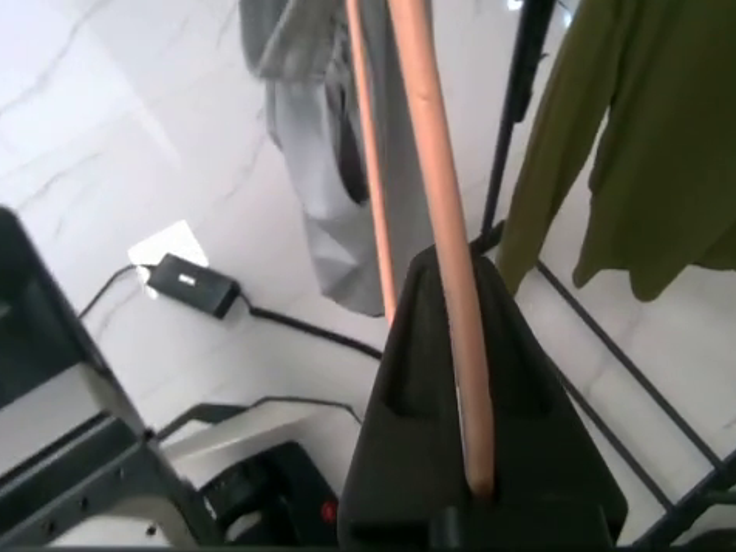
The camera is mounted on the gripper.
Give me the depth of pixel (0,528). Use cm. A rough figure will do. 40 cm
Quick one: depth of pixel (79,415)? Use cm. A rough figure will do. 42 cm
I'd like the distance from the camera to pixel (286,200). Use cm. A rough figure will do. 137 cm
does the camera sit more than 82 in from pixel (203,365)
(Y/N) N
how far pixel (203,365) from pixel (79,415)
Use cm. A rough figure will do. 79 cm
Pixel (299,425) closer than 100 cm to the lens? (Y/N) Y
